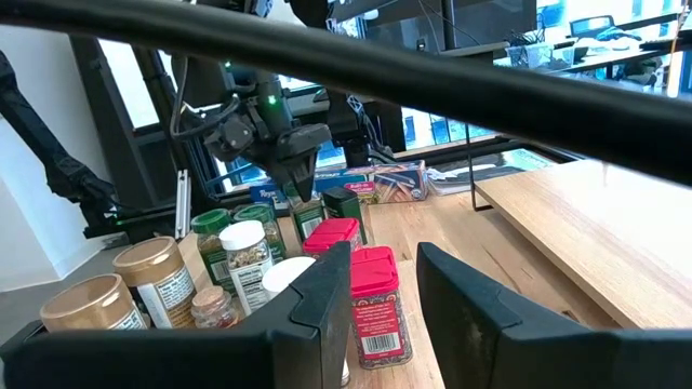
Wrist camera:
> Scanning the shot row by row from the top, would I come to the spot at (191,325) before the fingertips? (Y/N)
N.
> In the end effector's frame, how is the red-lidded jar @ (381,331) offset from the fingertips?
1.2 centimeters right, 14.4 centimeters down and 13.0 centimeters forward.
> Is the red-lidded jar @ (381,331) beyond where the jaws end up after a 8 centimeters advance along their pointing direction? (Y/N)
Y.
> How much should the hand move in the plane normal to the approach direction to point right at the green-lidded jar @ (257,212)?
13.9 centimeters left and 13.0 centimeters down.
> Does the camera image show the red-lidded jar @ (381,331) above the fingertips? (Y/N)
N.
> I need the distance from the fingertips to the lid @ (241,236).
About 26.5 centimeters.
